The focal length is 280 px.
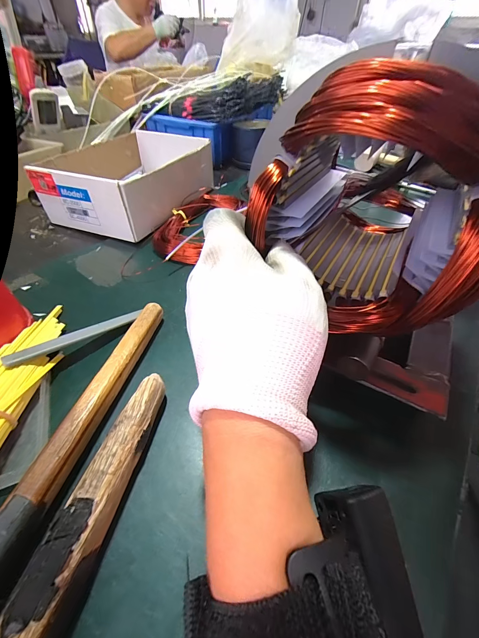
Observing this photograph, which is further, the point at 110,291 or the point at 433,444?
the point at 110,291

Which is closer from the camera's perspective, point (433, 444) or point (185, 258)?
point (433, 444)

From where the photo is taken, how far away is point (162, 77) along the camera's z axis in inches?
25.45

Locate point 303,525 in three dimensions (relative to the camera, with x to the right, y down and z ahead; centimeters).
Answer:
(2.3, 7.3, 9.8)

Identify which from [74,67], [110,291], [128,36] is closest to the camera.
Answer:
[110,291]

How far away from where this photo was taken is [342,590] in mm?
88

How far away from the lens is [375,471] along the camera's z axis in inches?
7.42

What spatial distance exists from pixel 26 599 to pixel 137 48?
6.950ft

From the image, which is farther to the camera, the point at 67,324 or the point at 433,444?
the point at 67,324

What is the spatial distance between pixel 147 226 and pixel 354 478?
414 mm

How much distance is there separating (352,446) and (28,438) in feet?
0.760

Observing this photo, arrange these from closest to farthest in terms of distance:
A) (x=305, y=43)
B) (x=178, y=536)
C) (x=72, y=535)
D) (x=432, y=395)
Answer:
1. (x=72, y=535)
2. (x=178, y=536)
3. (x=432, y=395)
4. (x=305, y=43)

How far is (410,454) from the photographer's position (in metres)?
0.197

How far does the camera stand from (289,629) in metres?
0.080

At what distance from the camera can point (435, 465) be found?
193 millimetres

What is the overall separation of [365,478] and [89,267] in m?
0.363

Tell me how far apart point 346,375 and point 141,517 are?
0.538 ft

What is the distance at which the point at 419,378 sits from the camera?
0.205m

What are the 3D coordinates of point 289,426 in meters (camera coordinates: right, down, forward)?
(0.020, 0.043, 0.110)

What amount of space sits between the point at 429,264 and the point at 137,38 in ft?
6.916

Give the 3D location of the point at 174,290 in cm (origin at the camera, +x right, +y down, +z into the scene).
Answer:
(-7.6, -3.3, 32.1)

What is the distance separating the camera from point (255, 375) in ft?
0.395

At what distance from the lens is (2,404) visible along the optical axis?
189mm
